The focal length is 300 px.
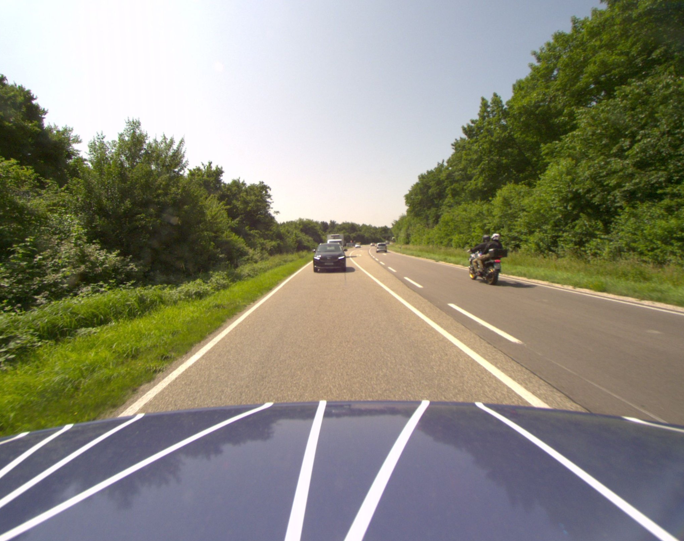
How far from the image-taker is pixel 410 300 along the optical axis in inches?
347

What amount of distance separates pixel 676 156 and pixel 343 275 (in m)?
15.3

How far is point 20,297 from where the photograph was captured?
6611 millimetres

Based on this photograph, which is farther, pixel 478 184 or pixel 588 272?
pixel 478 184

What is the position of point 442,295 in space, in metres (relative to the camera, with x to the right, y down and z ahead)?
(2.98, 0.73, 9.44)

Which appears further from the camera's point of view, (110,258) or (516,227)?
(516,227)

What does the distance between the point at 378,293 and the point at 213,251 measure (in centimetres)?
1272

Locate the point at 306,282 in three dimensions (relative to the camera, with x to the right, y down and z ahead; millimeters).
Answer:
(-1679, 502, 13756)

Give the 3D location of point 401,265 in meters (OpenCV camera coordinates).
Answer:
(4.04, -0.41, 21.39)

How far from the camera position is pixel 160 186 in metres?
13.3

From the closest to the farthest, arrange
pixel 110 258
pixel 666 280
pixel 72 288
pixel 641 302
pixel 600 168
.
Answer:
1. pixel 641 302
2. pixel 72 288
3. pixel 666 280
4. pixel 110 258
5. pixel 600 168

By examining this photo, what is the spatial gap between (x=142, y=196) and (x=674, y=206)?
20.2 meters

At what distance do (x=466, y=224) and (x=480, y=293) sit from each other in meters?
21.7

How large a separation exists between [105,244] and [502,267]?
578 inches

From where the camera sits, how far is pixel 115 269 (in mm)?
9834

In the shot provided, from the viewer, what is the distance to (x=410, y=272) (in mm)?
16535

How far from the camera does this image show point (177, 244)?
1451 centimetres

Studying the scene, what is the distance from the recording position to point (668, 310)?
7103mm

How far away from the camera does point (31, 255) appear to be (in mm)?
8228

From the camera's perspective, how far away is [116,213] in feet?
36.6

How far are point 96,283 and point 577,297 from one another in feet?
45.6

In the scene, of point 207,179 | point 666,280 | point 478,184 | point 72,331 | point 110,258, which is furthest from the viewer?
point 478,184

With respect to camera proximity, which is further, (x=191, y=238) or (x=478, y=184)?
(x=478, y=184)
